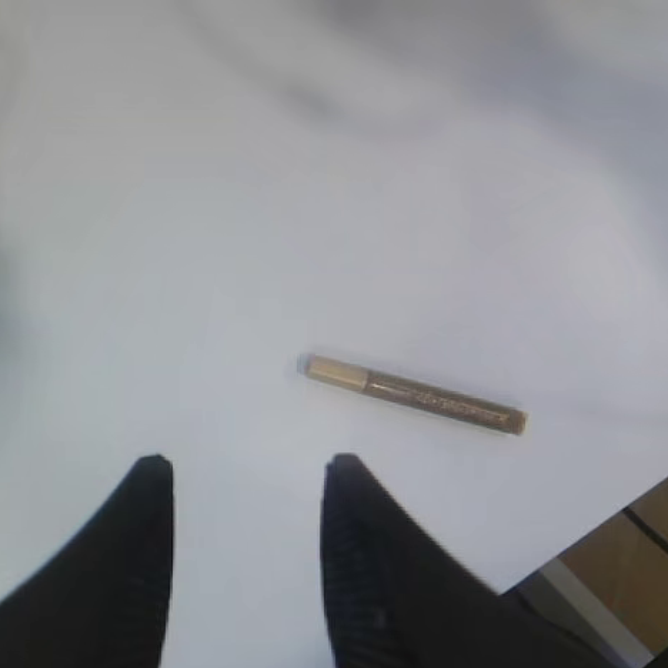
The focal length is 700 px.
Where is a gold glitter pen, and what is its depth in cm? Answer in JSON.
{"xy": [411, 393], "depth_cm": 38.7}
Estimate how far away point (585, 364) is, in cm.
41.1
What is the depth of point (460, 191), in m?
0.40
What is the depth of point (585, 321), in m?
0.41
